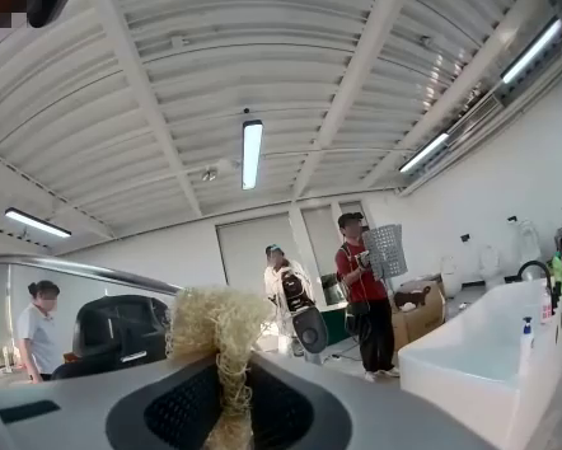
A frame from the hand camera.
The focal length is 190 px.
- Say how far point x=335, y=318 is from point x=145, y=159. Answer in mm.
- approx. 3403 mm
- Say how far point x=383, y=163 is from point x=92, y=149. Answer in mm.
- approx. 4433 mm
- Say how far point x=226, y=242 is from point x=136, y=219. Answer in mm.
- approx. 1807 mm
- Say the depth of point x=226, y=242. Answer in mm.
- approx. 3500 mm
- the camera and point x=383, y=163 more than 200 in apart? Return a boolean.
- false
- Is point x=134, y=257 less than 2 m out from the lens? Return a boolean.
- false
